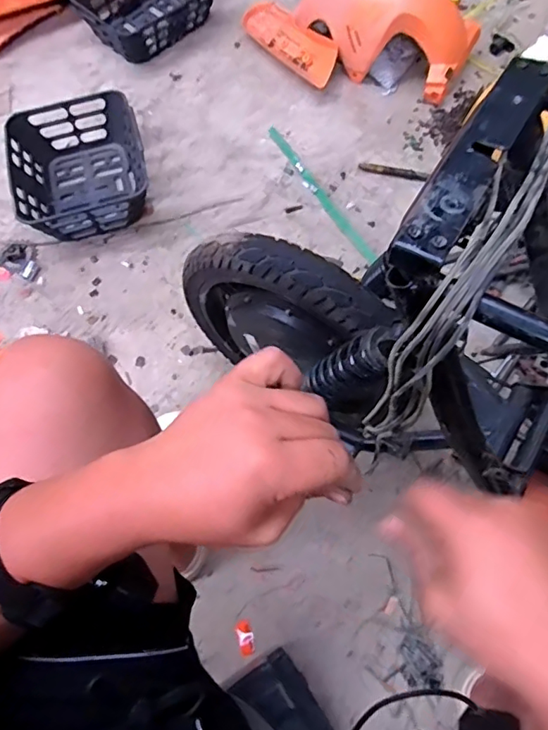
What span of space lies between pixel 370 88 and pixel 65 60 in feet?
2.886

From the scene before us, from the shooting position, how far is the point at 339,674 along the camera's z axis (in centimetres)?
80.3

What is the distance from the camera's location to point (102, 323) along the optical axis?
1.079m

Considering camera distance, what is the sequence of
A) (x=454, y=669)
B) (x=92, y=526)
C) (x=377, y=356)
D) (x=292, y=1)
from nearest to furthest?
1. (x=92, y=526)
2. (x=377, y=356)
3. (x=454, y=669)
4. (x=292, y=1)

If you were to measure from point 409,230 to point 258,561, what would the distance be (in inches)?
27.48

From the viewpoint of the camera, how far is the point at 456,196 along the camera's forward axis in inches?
13.78

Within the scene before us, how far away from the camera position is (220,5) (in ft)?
5.099

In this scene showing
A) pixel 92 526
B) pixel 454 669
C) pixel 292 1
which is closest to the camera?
pixel 92 526

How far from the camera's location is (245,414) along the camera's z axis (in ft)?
0.866

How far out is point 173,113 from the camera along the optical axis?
1.364 metres

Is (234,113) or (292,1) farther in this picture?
(292,1)

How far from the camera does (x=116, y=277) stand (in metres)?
1.130

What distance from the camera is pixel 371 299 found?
23.55 inches

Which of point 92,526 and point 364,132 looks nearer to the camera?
point 92,526

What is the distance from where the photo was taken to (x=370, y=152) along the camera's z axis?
1.270 m

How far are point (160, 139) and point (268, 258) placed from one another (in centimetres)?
85.6

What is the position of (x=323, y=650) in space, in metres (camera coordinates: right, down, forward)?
(0.079, 0.452, 0.816)

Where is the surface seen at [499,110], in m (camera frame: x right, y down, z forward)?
(0.162, -0.182, 0.381)

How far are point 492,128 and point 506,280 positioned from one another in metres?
0.764

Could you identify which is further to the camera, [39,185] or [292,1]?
[292,1]

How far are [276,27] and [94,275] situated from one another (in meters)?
0.888

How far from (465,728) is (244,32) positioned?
1.644 m

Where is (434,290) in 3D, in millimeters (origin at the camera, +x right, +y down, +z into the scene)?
(103, -48, 337)
